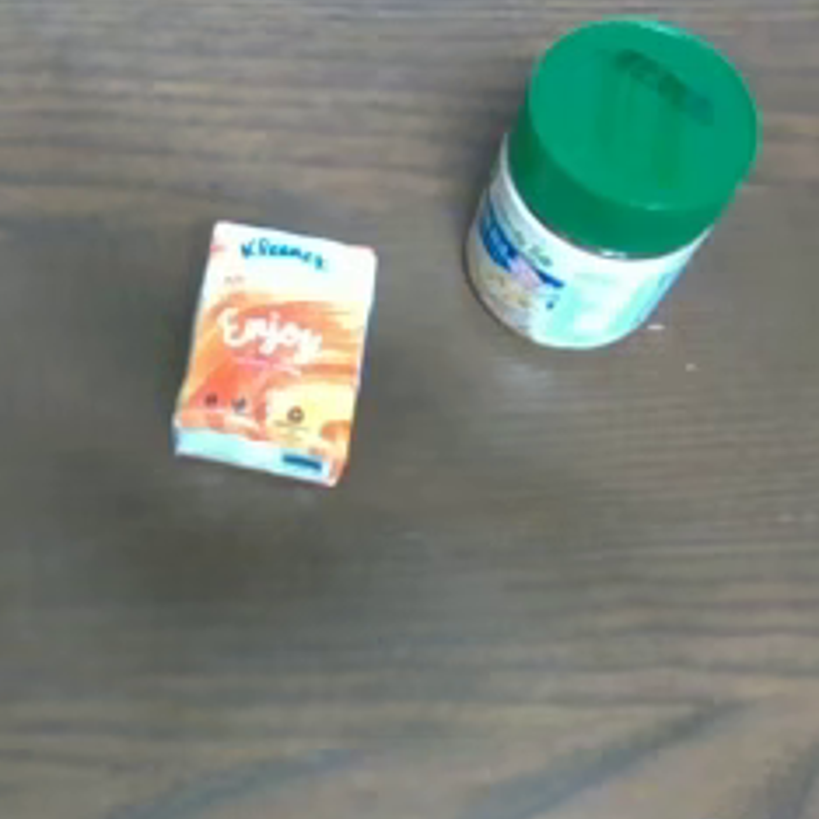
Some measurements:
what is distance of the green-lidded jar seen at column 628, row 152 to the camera 30.9 cm
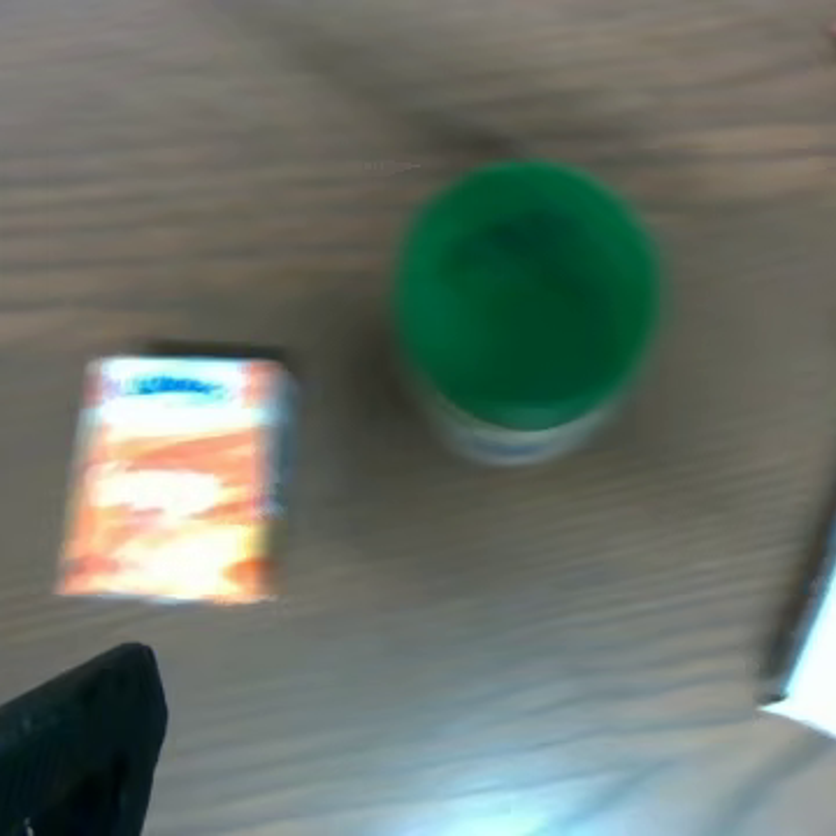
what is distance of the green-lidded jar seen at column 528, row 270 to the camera 18.6 cm
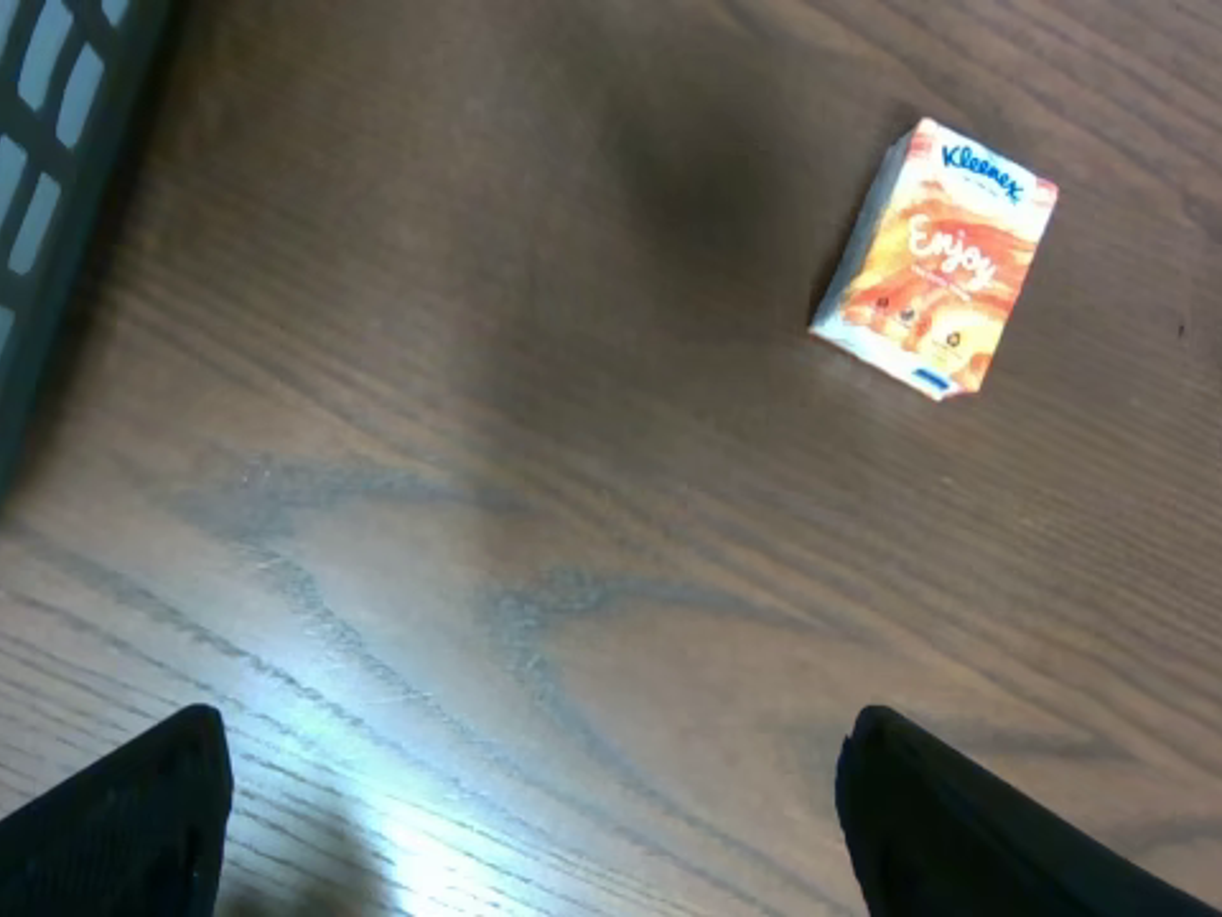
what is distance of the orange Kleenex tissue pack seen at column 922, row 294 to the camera 24.9 cm
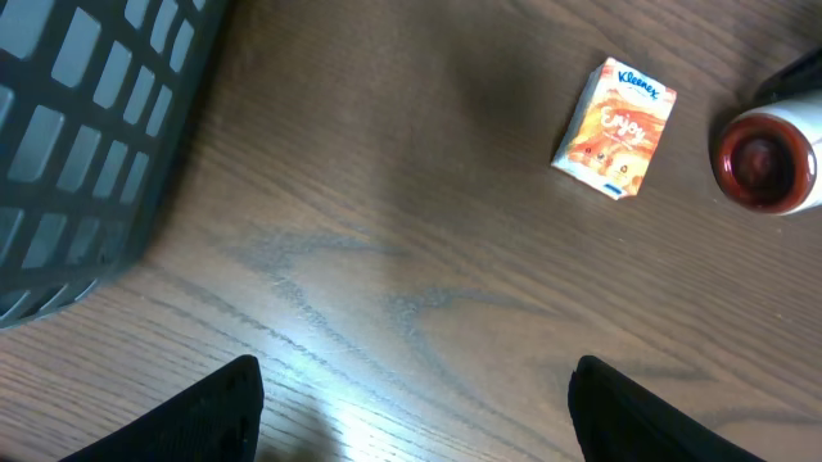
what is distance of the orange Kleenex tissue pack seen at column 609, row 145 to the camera 25.0 cm
